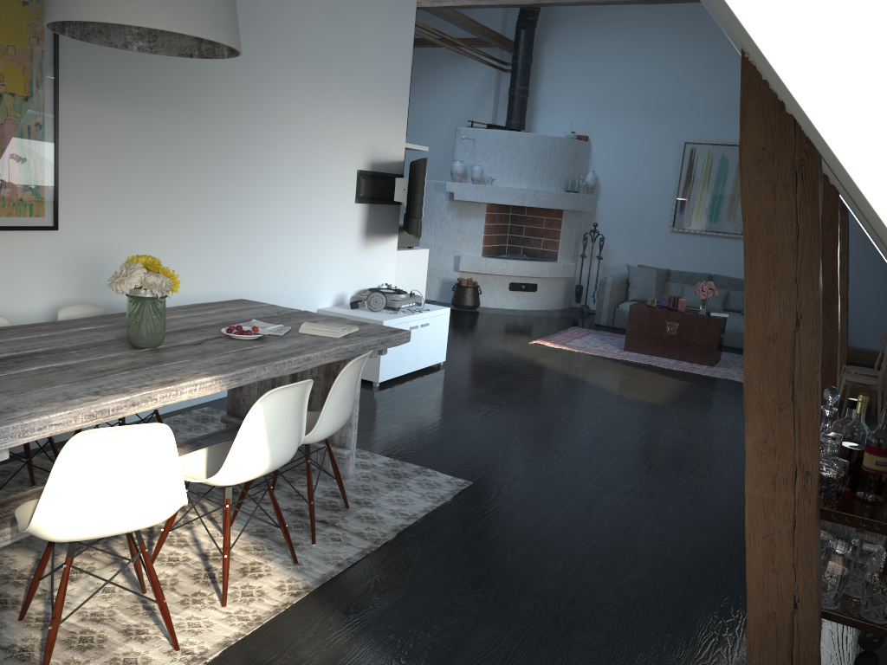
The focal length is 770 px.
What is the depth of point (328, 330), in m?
3.672
